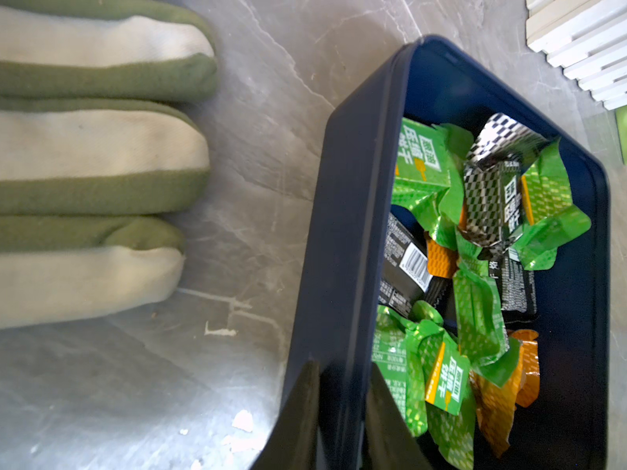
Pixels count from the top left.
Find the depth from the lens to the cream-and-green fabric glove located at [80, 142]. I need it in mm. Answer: About 94 mm from the camera.
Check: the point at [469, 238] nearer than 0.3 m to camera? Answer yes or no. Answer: Yes.
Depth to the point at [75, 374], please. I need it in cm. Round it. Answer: The depth is 10 cm.
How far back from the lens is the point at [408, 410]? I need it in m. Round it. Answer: 0.13 m from the camera.
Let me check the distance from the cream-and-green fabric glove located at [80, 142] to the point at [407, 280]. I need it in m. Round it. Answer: I'd say 0.15 m.
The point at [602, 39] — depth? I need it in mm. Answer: Approximately 213 mm.
